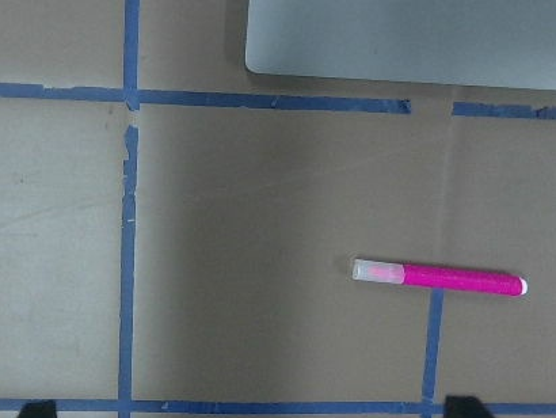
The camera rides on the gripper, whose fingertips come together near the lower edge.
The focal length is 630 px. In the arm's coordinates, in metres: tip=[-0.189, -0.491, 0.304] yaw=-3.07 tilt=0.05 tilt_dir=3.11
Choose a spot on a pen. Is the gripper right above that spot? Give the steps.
Pen: pixel (440, 278)
Where the gripper would land: (196, 215)
Gap right in the picture ≈ 0.183 m
Gap up in the picture ≈ -0.053 m
Picture right, in the arm's axes = (cos(yaw), sin(yaw)) = (cos(-3.07), sin(-3.07)) = (-0.997, -0.072)
Picture up, in the arm's axes = (-sin(yaw), cos(yaw)) = (0.072, -0.997)
Move = gap right · picture right + gap up · picture up = 0.183 · (-0.997, -0.072) + (-0.053) · (0.072, -0.997) = (-0.186, 0.040) m
Target = tip + move = (-0.189, -0.491) + (-0.186, 0.040) = (-0.375, -0.451) m
Distance to move = √((-0.186)² + 0.040²) = 0.190 m
Lined up (within 0.02 m)? 0.190 ≥ 0.02, so no
